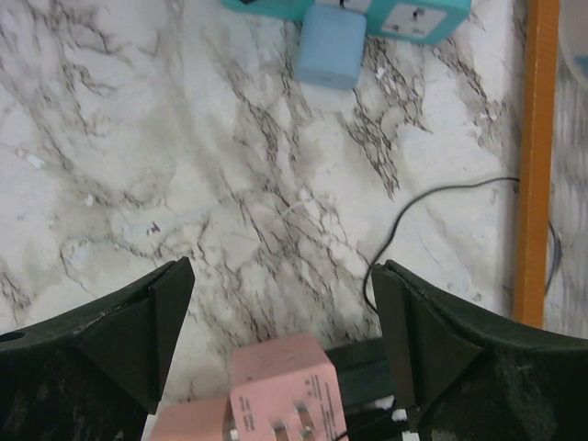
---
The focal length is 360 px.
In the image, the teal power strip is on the right.
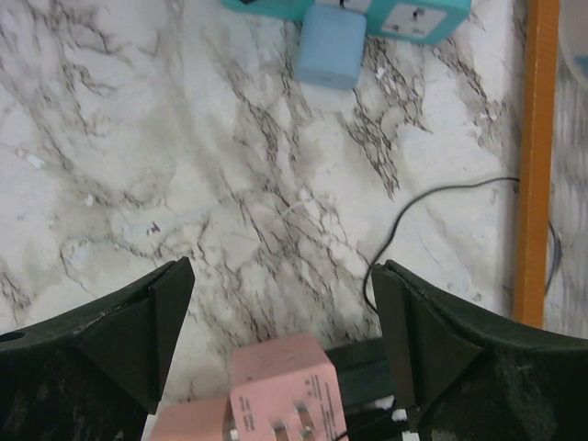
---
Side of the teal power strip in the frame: right.
